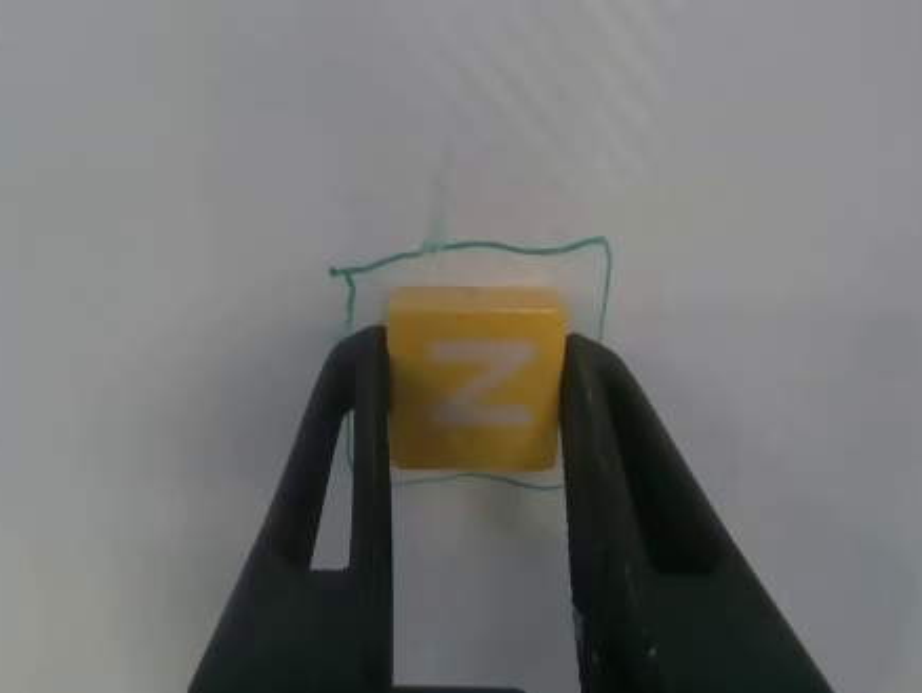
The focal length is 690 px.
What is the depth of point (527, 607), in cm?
15.4
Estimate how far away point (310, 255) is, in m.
0.125
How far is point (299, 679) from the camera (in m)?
0.070
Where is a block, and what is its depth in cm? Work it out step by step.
Location: (472, 335)
Edges: (477, 287), (477, 468)
Apparent size = 468 - 287 = 181 px
Physical size: about 3.3 cm
Distance = focal length * physical size / apparent size = 690 * 3.3 / 181 = 12.6 cm
